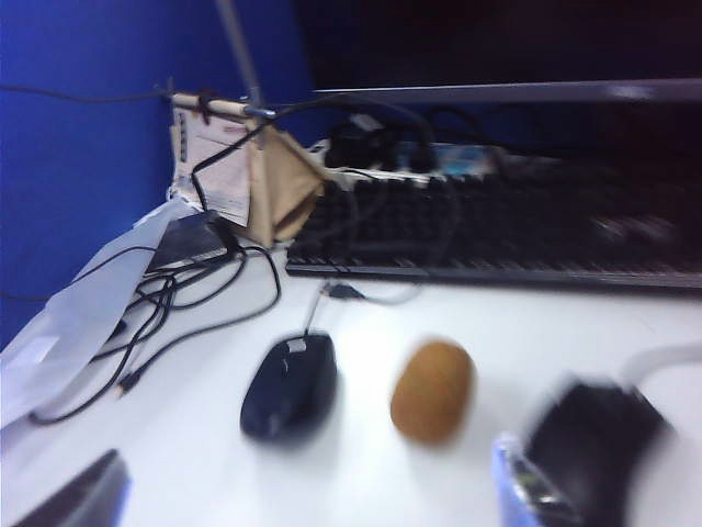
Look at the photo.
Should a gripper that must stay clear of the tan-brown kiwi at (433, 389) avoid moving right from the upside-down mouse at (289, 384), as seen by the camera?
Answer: yes
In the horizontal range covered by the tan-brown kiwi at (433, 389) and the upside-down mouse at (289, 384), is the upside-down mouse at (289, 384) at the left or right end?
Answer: left
